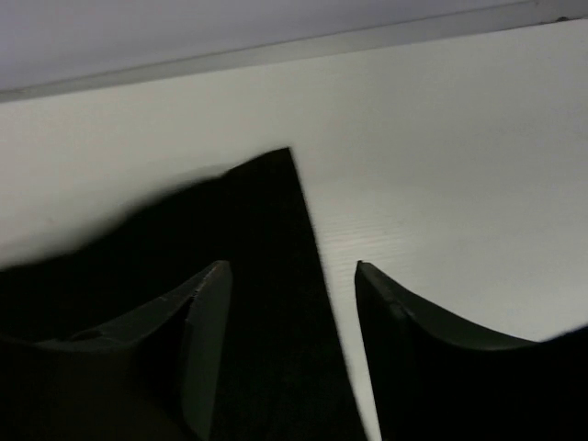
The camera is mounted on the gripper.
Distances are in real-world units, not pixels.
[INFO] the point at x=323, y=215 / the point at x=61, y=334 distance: 20.6 cm
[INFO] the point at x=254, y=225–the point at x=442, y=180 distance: 14.6 cm
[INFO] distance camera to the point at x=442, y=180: 27.3 cm
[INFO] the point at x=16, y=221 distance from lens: 25.8 cm
